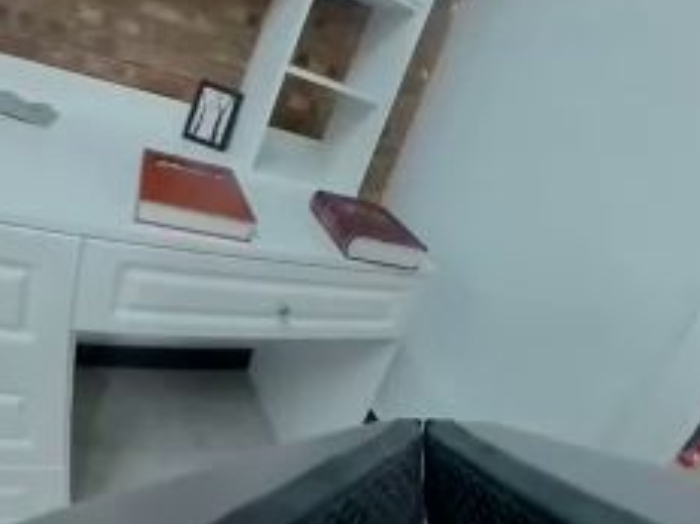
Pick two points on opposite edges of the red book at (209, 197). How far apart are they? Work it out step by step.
Actual size ≈ 16.7 cm
Edge pixels: (140, 184), (250, 206)
Apparent size = √((250 - 140)² + (206 - 184)²) = 112 px
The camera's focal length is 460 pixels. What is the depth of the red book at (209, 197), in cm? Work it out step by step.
Distance = focal length × actual size / apparent size = 460 × 16.7 / 112 = 68.6 cm
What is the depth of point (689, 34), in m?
0.886
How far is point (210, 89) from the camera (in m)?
1.043
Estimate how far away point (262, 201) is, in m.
0.845
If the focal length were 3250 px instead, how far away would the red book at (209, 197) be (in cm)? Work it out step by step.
Distance = focal length × actual size / apparent size = 3250 × 16.7 / 112 = 484.6 cm
